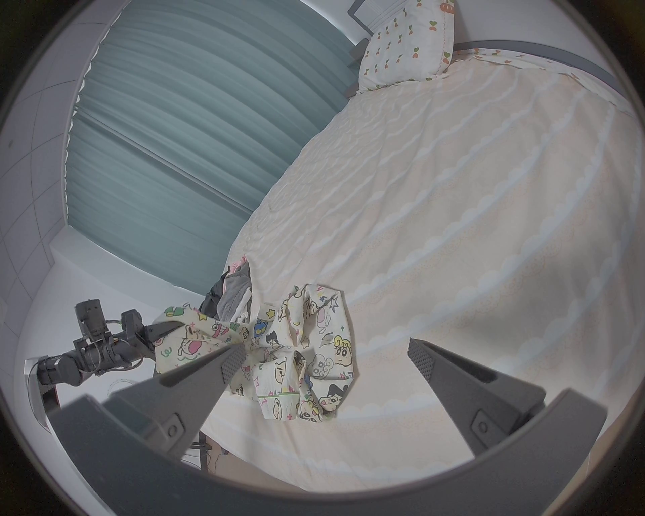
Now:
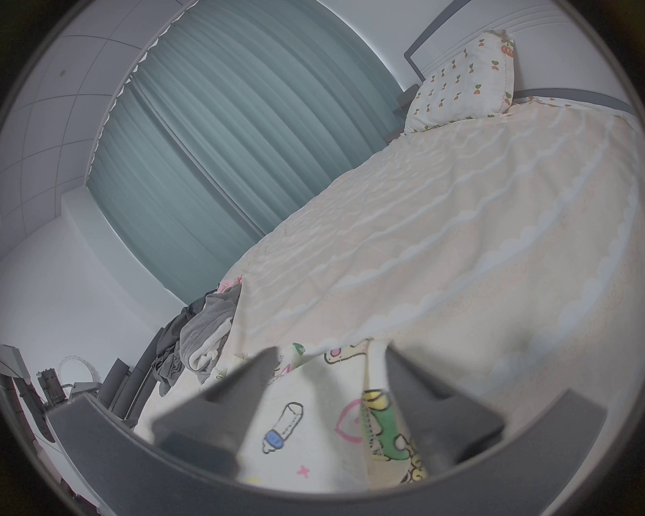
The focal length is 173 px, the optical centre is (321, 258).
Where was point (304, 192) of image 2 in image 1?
[278, 162]
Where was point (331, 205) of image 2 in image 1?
[302, 180]
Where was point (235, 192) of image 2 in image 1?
[214, 180]
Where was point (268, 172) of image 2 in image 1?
[240, 153]
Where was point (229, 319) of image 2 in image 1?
[248, 288]
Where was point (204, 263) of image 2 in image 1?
[204, 251]
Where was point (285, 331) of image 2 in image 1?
[286, 283]
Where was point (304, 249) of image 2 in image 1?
[288, 225]
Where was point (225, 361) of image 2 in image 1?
[254, 315]
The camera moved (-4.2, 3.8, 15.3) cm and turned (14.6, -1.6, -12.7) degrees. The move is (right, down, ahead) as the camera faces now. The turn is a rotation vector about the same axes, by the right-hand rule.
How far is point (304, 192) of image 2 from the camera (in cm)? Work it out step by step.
In image 1: (278, 162)
Lens distortion: too large to triangulate
Estimated depth ≈ 139.2 cm
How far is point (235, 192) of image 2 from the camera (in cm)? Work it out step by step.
In image 1: (214, 180)
Lens distortion: too large to triangulate
Estimated depth ≈ 135.3 cm
